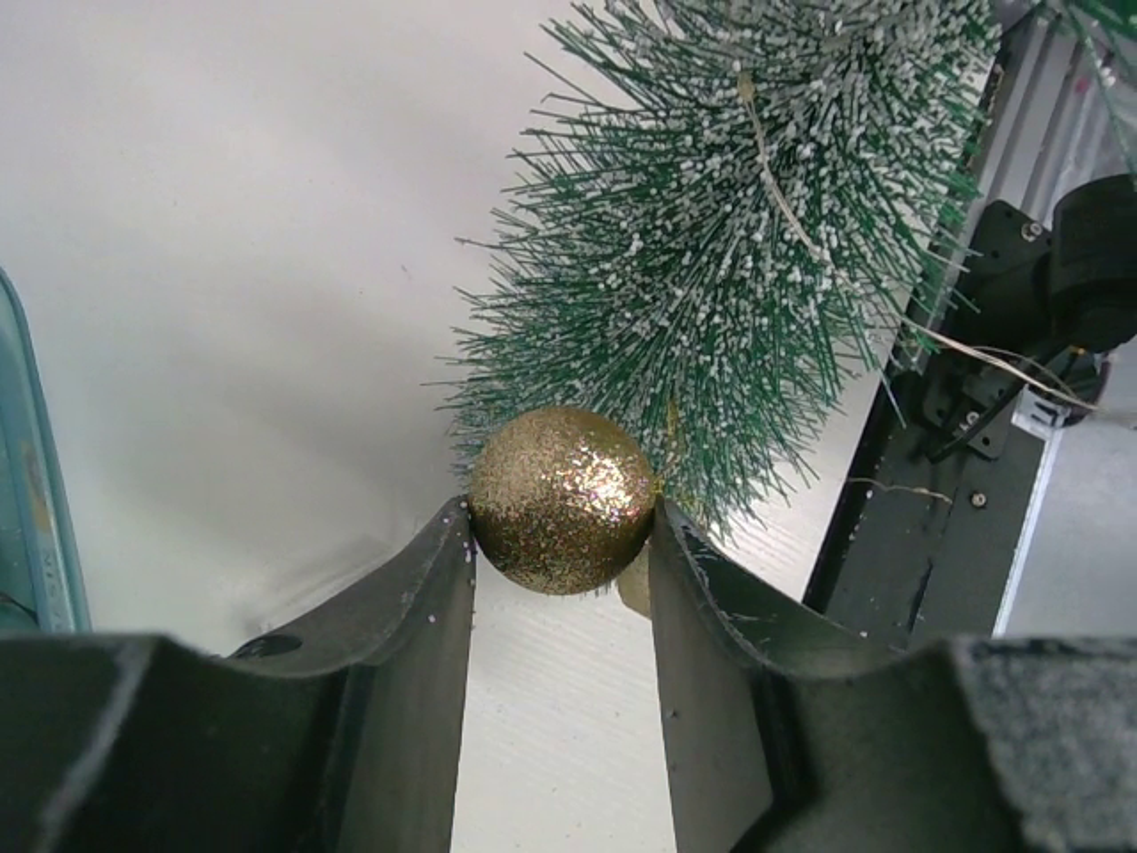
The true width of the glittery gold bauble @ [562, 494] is 3.7cm.
